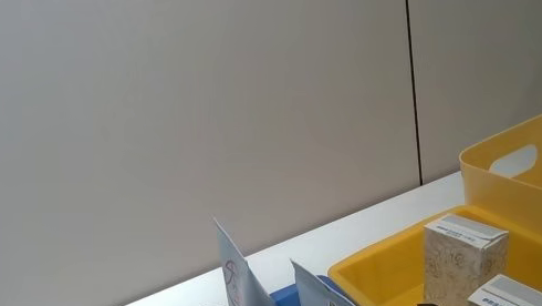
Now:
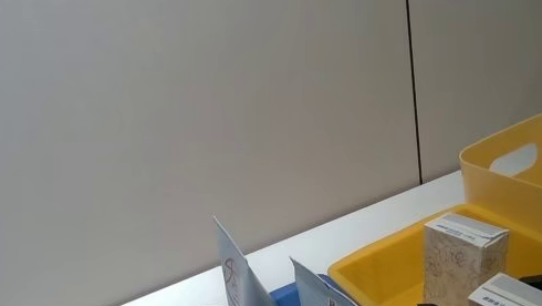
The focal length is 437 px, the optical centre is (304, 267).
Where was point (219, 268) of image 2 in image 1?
[220, 270]
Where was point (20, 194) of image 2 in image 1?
[22, 196]
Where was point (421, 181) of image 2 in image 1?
[422, 182]
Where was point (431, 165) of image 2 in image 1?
[432, 166]
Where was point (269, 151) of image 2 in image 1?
[269, 152]
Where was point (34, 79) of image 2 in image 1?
[36, 81]
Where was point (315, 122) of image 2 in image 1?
[316, 124]
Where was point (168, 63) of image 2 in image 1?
[169, 66]
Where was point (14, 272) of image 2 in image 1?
[16, 273]
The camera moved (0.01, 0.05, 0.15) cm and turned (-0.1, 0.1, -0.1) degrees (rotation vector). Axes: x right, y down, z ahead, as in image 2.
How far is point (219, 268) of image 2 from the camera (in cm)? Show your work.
In image 1: (220, 270)
Lens distortion: small
With the camera's turn undone = (220, 270) rotated by (0.1, -0.1, 0.1) degrees = (219, 269)
Parallax in y = 269 - 268 = 1 px, too small to triangulate
Estimated depth: about 58.4 cm
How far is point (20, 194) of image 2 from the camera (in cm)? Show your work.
In image 1: (22, 196)
Lens distortion: small
With the camera's turn undone = (22, 196) rotated by (0.1, -0.1, 0.1) degrees = (21, 195)
Parallax in x = 21 - 20 = 1 px, too small to triangulate
Estimated depth: about 44.7 cm
